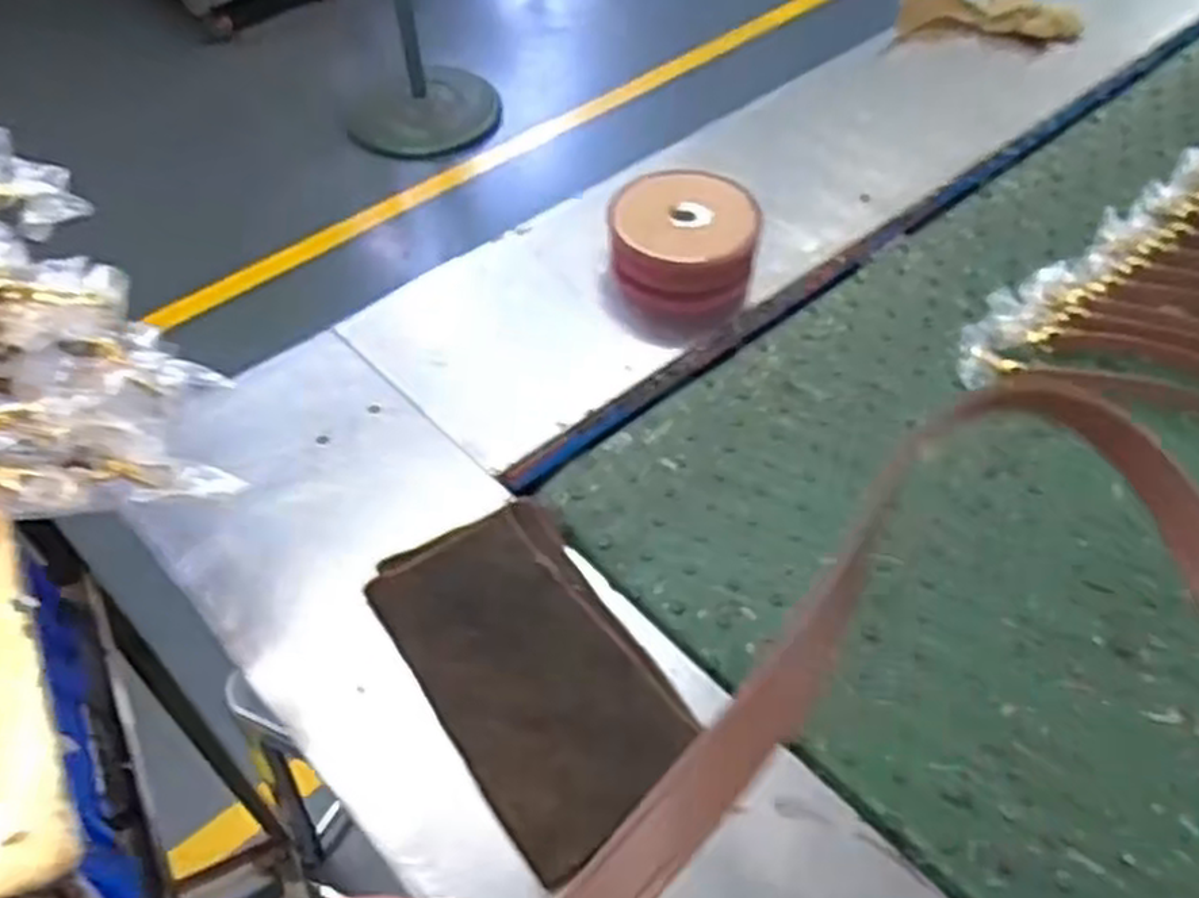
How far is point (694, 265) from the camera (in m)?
0.771
